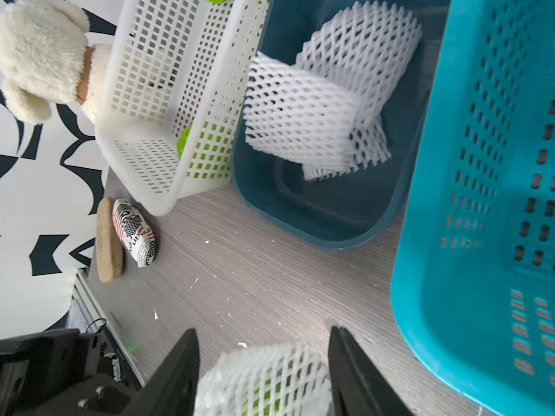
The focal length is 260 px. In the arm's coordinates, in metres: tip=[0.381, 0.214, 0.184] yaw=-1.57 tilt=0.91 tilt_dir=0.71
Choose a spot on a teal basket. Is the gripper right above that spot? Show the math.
Teal basket: pixel (526, 282)
Where the gripper would land: (401, 283)
Offset right in the image ≈ 0.076 m
Offset up in the image ≈ 0.009 m
Image right, in the arm's axes = (cos(yaw), sin(yaw)) = (cos(-1.57), sin(-1.57)) = (0.001, -1.000)
Image up, in the arm's axes = (-sin(yaw), cos(yaw)) = (1.000, 0.001)
Move = offset right · image right + offset up · image up = 0.076 · (0.001, -1.000) + 0.009 · (1.000, 0.001) = (0.009, -0.076) m
New position = tip + move = (0.381, 0.214) + (0.009, -0.076) = (0.390, 0.138) m
Length of the move = √(0.009² + (-0.076)²) = 0.077 m
Lined up (within 0.02 m)? 0.077 ≥ 0.02, so no
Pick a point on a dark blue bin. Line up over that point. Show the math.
Dark blue bin: pixel (334, 212)
Where the gripper would land: (401, 283)
Offset right in the image ≈ -0.055 m
Offset up in the image ≈ 0.058 m
Image right, in the arm's axes = (cos(yaw), sin(yaw)) = (cos(-1.57), sin(-1.57)) = (0.001, -1.000)
Image up, in the arm's axes = (-sin(yaw), cos(yaw)) = (1.000, 0.001)
Move = offset right · image right + offset up · image up = -0.055 · (0.001, -1.000) + 0.058 · (1.000, 0.001) = (0.058, 0.055) m
New position = tip + move = (0.381, 0.214) + (0.058, 0.055) = (0.439, 0.269) m
Length of the move = √(0.058² + 0.055²) = 0.080 m
Lined up to begin with (within 0.02 m)? 0.080 ≥ 0.02, so no
